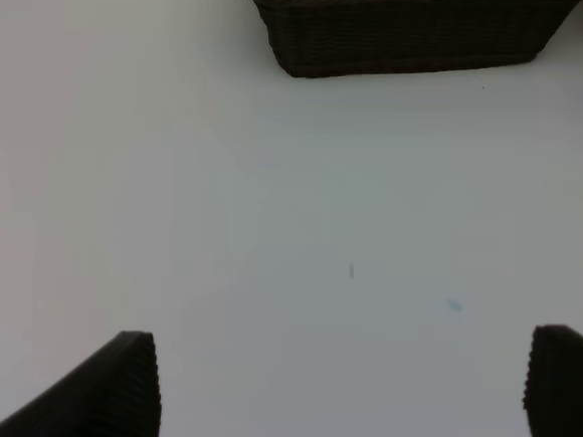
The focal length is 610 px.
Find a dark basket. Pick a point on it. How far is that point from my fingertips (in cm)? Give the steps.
Where the fingertips would meet: at (343, 348), depth: about 12.4 cm
Dark basket: at (412, 30), depth: about 49.0 cm
Ahead = object depth - fingertip depth = 49.0 - 12.4 = 36.6 cm
Right of the fingertips: about 6.5 cm
Down from the fingertips: about -16.6 cm
Total distance = sqrt(ahead^2 + right^2 + down^2) = sqrt(36.6^2 + 6.5^2 + (-16.6)^2) = 40.7 cm
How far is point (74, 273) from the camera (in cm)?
41.2
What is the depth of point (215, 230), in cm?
43.7
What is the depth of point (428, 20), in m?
0.482
